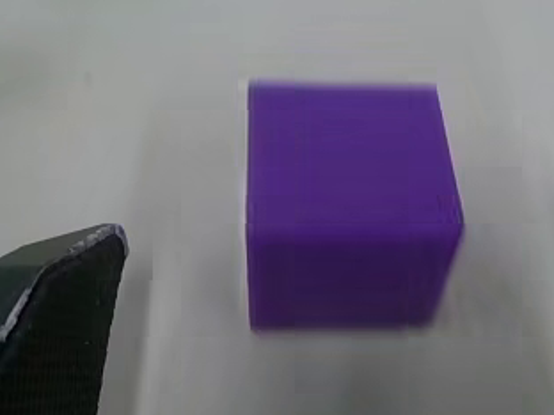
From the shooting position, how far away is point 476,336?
0.355 ft

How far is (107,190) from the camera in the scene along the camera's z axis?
0.124m

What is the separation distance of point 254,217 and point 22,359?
1.31 inches

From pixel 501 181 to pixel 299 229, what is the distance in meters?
0.055

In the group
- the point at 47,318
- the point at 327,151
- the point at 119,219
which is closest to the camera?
the point at 47,318

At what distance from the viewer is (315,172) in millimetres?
93

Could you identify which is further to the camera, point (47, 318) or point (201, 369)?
point (201, 369)

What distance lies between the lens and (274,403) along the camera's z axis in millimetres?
102

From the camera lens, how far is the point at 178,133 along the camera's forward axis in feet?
0.434

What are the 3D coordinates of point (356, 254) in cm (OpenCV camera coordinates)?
(1.0, 0.6, 9.2)

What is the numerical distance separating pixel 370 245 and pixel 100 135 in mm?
64

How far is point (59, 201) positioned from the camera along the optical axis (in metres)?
0.122

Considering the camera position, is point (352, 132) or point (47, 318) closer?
point (47, 318)

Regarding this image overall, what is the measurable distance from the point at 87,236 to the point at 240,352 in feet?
0.099

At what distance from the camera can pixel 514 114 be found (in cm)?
13.8

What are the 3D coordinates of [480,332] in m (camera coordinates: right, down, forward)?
(0.032, 0.020, 0.109)

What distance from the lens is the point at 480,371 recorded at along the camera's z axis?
0.345 ft

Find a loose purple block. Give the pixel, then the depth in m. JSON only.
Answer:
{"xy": [354, 203], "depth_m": 0.090}
